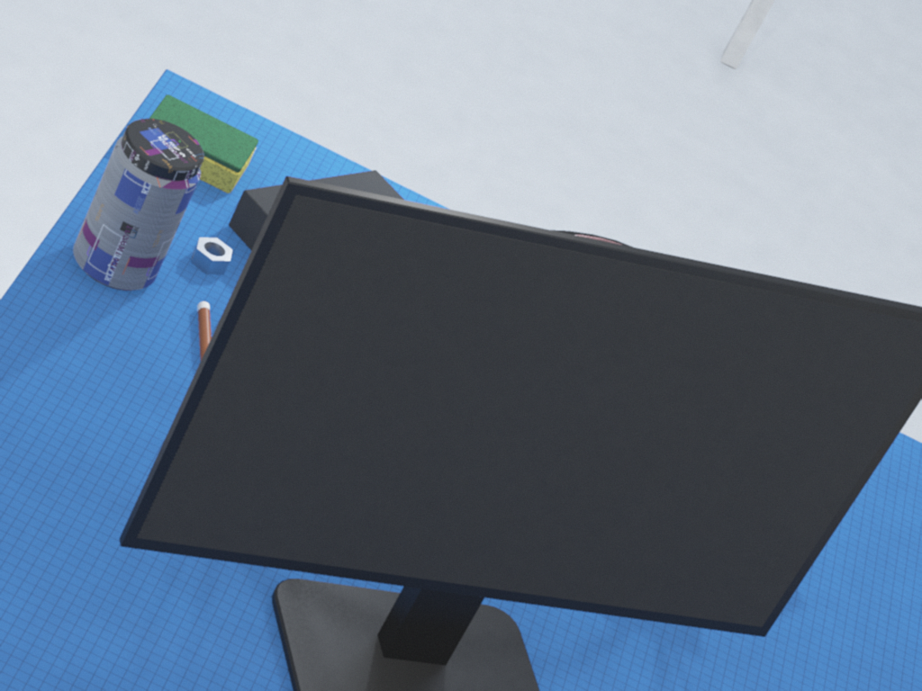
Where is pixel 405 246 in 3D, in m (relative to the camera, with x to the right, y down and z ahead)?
(-0.038, -0.068, 1.886)

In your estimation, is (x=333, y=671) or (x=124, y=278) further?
(x=124, y=278)

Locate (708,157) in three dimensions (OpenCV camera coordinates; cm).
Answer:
(42.7, -32.4, 475.3)

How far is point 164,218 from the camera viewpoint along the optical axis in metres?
2.377

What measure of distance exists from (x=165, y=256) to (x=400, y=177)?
1.880 meters

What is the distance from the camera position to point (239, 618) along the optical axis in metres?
2.156

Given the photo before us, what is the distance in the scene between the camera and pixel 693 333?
2.003 meters

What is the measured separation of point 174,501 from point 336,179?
0.690m

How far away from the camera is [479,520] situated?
81.93 inches

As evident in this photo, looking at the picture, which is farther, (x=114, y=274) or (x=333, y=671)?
(x=114, y=274)

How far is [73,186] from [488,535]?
1.944m

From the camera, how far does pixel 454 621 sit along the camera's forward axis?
2164mm

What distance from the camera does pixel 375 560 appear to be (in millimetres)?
2084

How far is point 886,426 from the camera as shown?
211.4 centimetres

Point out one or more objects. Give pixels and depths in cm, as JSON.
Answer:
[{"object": "pen", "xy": [203, 327], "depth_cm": 241.5}]

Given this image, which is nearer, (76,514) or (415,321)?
(415,321)

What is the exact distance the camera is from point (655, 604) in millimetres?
2189

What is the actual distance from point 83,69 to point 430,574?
2.207 meters
